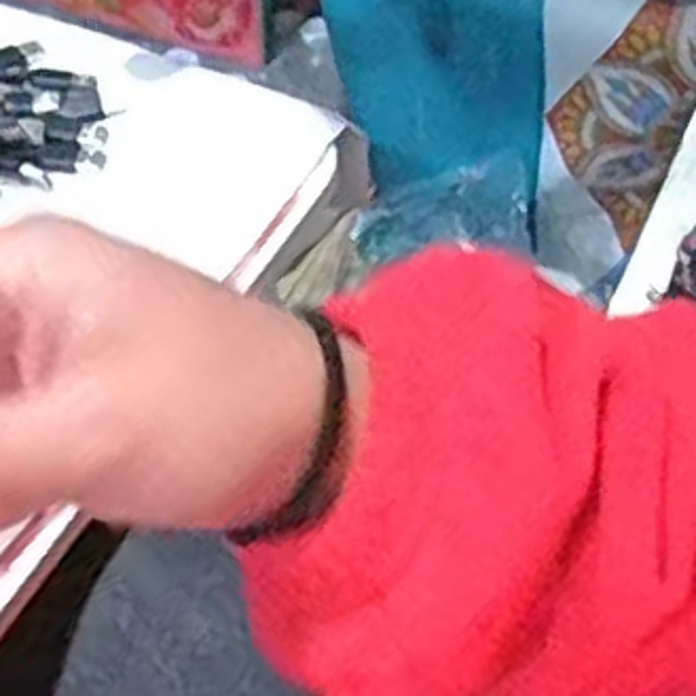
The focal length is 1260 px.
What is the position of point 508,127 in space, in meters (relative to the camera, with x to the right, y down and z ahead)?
(0.121, -0.166, 0.934)

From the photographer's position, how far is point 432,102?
930mm

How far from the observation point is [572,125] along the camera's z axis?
3.093 ft

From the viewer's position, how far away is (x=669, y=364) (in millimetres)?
337

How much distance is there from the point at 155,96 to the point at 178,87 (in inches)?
0.54

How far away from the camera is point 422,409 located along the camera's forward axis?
0.293 metres

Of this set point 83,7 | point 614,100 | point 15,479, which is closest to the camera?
point 15,479

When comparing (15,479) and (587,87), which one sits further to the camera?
(587,87)

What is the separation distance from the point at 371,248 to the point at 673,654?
0.674m

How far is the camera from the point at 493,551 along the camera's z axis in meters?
0.290

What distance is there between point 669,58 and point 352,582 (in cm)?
64.4

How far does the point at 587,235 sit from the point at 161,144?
1.555ft

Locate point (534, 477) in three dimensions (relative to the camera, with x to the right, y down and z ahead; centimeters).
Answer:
(4.2, 2.9, 28.8)

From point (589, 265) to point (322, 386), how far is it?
30.76 inches

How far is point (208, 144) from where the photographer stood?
2.106 feet

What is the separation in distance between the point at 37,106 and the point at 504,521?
1.461ft

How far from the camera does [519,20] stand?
2.885 feet

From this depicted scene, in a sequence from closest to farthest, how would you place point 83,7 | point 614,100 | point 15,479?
point 15,479, point 614,100, point 83,7

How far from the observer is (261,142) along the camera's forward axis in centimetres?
63.9

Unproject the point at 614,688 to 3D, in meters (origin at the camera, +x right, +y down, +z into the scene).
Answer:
(0.074, 0.093, 0.353)

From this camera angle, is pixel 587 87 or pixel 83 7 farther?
pixel 83 7

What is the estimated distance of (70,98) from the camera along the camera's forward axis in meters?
0.657
